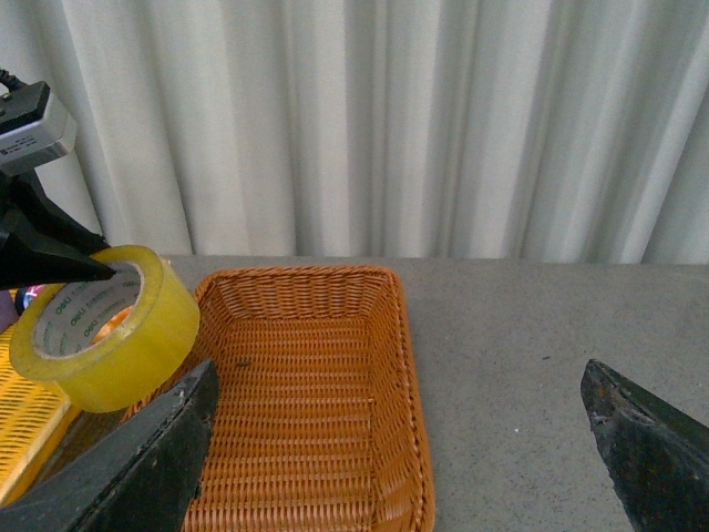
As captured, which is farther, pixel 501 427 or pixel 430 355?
pixel 430 355

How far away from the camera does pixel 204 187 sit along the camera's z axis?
2.240ft

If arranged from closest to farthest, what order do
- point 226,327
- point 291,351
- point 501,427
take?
1. point 501,427
2. point 291,351
3. point 226,327

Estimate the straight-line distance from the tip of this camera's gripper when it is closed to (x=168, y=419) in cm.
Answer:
4.7

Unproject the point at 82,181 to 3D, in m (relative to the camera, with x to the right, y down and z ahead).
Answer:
(-0.423, -0.140, 0.678)

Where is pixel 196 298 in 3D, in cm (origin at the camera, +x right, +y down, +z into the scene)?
(-18.1, 3.1, 50.3)

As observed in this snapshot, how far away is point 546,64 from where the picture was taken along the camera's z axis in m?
0.59

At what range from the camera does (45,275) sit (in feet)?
0.94

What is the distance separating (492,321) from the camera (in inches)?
22.57

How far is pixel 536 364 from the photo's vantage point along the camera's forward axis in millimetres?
504

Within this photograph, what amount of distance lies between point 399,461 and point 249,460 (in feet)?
0.43

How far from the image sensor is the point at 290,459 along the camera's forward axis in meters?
0.38

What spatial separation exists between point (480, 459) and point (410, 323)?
207 mm

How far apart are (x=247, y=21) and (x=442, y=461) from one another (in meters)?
0.55

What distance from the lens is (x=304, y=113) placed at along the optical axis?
2.097ft

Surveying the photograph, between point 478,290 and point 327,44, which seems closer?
point 327,44

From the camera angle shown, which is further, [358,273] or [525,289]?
[525,289]

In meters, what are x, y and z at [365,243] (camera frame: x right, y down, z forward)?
(0.016, -0.048, 0.749)

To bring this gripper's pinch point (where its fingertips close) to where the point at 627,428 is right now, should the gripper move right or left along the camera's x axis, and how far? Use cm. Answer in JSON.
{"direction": "right", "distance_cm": 4.5}

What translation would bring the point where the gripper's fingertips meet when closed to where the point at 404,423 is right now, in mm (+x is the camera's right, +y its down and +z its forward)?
(33, 102, 261)

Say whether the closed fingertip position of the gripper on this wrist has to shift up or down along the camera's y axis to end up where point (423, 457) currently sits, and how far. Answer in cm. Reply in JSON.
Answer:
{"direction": "down", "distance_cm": 11.3}

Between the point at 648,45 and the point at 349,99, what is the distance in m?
0.40

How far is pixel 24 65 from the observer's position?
57.1 cm

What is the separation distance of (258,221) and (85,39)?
12.54 inches

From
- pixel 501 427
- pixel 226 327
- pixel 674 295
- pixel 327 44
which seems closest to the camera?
pixel 501 427

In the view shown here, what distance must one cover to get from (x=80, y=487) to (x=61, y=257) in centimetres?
27.5

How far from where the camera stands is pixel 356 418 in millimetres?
419
